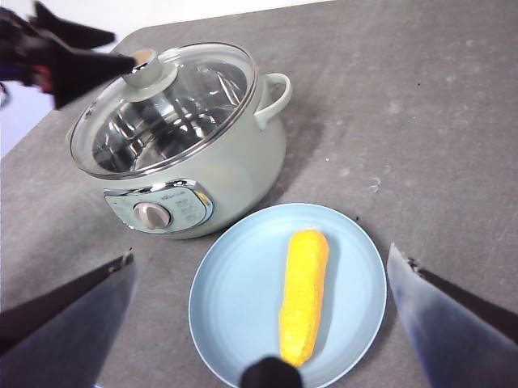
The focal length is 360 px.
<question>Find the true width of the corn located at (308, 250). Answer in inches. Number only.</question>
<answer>1.4</answer>
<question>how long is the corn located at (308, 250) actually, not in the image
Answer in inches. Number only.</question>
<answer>5.0</answer>
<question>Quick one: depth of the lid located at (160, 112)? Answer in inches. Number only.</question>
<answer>20.6</answer>
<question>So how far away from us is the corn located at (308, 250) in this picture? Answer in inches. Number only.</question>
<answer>14.1</answer>
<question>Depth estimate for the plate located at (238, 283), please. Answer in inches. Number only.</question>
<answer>15.8</answer>
